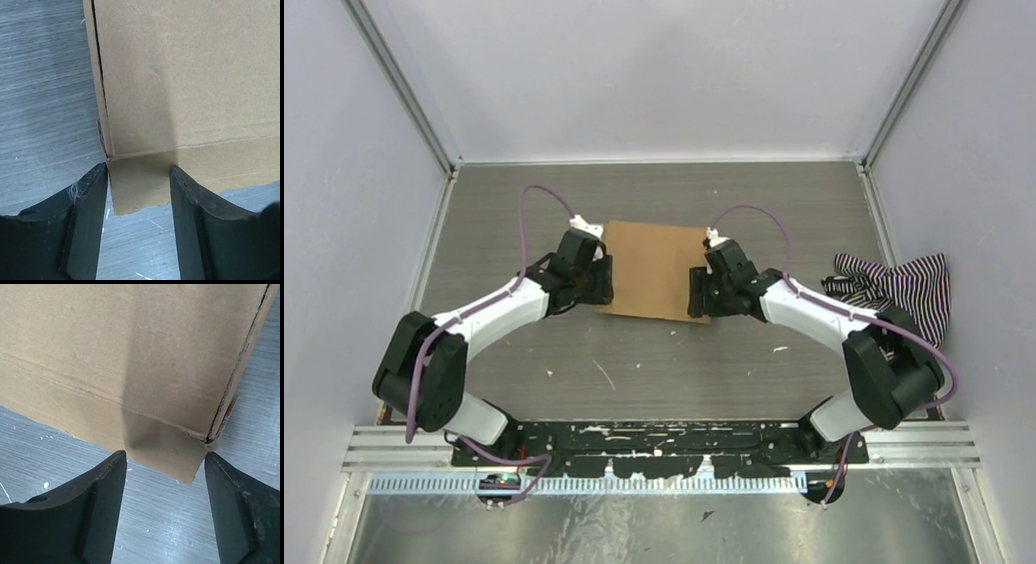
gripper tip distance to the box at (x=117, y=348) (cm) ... 7.0
